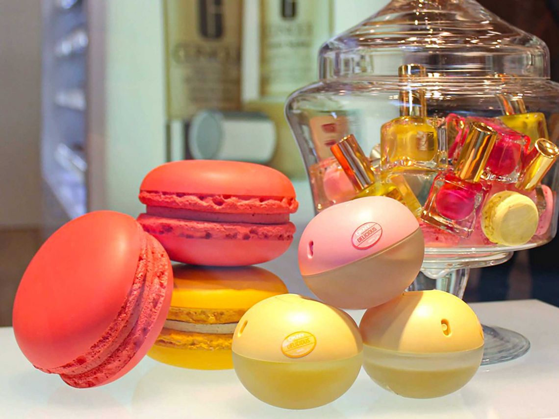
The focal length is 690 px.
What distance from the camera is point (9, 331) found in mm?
579

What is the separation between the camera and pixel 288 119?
57cm

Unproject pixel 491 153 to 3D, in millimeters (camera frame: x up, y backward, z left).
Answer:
(37, -453, -140)

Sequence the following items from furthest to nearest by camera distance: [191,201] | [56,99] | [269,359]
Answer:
[56,99] → [191,201] → [269,359]

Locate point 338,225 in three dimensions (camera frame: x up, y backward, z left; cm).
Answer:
(-1, -39, -3)

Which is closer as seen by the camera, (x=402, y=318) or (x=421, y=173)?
(x=402, y=318)

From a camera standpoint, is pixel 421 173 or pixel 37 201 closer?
pixel 421 173

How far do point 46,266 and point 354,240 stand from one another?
0.67 feet

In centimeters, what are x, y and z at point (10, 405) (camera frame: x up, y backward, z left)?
(-12, -41, 16)

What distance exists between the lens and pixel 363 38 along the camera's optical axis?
20.8 inches

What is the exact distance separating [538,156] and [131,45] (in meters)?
0.46

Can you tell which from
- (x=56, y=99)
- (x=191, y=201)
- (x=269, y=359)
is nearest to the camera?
(x=269, y=359)

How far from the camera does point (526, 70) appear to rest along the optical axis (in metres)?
0.52

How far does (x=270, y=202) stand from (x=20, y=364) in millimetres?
214

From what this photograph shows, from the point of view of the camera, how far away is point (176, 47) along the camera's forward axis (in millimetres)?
741

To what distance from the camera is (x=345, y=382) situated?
0.39 m

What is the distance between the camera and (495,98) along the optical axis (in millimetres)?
496

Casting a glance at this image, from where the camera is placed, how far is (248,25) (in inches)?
29.5

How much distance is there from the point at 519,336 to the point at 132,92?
0.47 m

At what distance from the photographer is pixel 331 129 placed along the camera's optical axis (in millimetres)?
530

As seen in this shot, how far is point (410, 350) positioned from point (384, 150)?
152 millimetres

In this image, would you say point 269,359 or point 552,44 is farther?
point 552,44

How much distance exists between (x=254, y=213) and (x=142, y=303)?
10 centimetres
